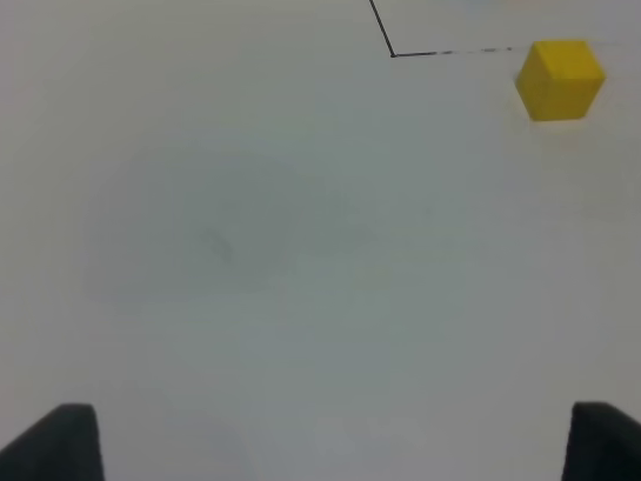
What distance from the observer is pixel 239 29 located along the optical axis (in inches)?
20.83

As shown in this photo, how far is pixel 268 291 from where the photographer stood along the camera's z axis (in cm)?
39.7

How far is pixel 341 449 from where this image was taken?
1.139ft

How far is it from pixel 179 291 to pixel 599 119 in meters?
0.322

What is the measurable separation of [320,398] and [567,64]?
288 mm

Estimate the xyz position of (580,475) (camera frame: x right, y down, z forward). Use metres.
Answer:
(0.042, 0.038, 0.116)

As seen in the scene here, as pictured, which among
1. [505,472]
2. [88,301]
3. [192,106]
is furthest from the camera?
[192,106]

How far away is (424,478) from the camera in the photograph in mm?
343

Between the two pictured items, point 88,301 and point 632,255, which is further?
point 632,255

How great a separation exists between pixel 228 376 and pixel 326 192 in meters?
0.138

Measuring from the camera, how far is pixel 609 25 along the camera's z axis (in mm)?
582

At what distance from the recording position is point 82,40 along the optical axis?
503mm

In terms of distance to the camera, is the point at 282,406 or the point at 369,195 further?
the point at 369,195

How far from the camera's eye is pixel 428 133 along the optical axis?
0.487 metres

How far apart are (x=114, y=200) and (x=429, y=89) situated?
235mm

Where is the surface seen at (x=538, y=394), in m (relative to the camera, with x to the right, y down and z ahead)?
(0.115, 0.081, 0.377)

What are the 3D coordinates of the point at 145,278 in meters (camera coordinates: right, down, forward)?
(-0.097, 0.021, 0.394)

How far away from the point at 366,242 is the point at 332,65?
6.25 inches

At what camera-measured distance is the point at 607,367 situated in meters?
0.392

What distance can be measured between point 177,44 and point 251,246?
0.604ft

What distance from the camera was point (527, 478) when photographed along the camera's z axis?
34.9 cm

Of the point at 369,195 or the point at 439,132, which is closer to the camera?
the point at 369,195

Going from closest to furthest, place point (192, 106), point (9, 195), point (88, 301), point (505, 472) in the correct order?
1. point (505, 472)
2. point (88, 301)
3. point (9, 195)
4. point (192, 106)
